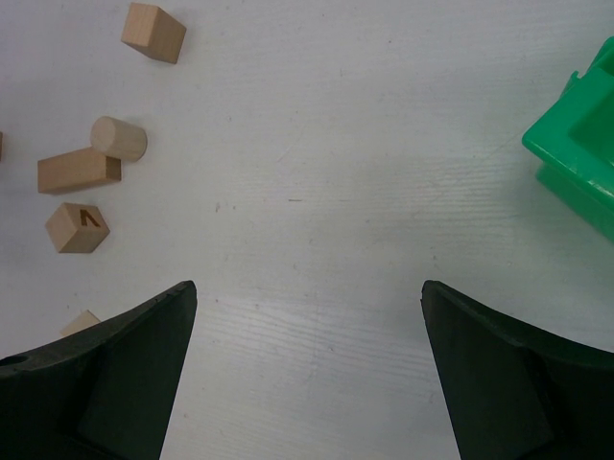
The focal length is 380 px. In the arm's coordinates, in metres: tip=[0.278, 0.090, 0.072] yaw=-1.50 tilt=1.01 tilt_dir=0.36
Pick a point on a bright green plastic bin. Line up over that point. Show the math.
Bright green plastic bin: at (572, 138)
Going straight down, the gripper lands at: (371, 275)
Gap right in the image ≈ 0.092 m
Gap up in the image ≈ 0.050 m
Image right, in the arm's axes = (cos(yaw), sin(yaw)) = (cos(-1.50), sin(-1.50)) = (0.071, -0.997)
Image up, in the arm's axes = (-sin(yaw), cos(yaw)) = (0.997, 0.071)
Move = gap right × image right + gap up × image up = 0.092 × (0.071, -0.997) + 0.050 × (0.997, 0.071) = (0.056, -0.088) m
Goal = tip + move = (0.278, 0.090) + (0.056, -0.088) = (0.334, 0.002) m
Distance to move = √(0.056² + (-0.088)²) = 0.104 m
Lined up before moving (within 0.02 m)? 0.104 ≥ 0.02, so no
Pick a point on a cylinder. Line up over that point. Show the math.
Cylinder: at (116, 138)
Going straight down, the gripper lands at: (371, 275)
Gap right in the image ≈ -0.191 m
Gap up in the image ≈ 0.103 m
Image right, in the arm's axes = (cos(yaw), sin(yaw)) = (cos(-1.50), sin(-1.50)) = (0.071, -0.997)
Image up, in the arm's axes = (-sin(yaw), cos(yaw)) = (0.997, 0.071)
Move = gap right × image right + gap up × image up = -0.191 × (0.071, -0.997) + 0.103 × (0.997, 0.071) = (0.089, 0.198) m
Goal = tip + move = (0.278, 0.090) + (0.089, 0.198) = (0.367, 0.288) m
Distance to move = √(0.089² + 0.198²) = 0.217 m
Lined up before moving (within 0.02 m)? 0.217 ≥ 0.02, so no
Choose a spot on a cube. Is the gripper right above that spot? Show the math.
Cube: at (152, 31)
Going straight down, the gripper lands at: (371, 275)
Gap right in the image ≈ -0.155 m
Gap up in the image ≈ 0.178 m
Image right, in the arm's axes = (cos(yaw), sin(yaw)) = (cos(-1.50), sin(-1.50)) = (0.071, -0.997)
Image up, in the arm's axes = (-sin(yaw), cos(yaw)) = (0.997, 0.071)
Move = gap right × image right + gap up × image up = -0.155 × (0.071, -0.997) + 0.178 × (0.997, 0.071) = (0.166, 0.167) m
Goal = tip + move = (0.278, 0.090) + (0.166, 0.167) = (0.444, 0.257) m
Distance to move = √(0.166² + 0.167²) = 0.235 m
Lined up (within 0.02 m)? 0.235 ≥ 0.02, so no
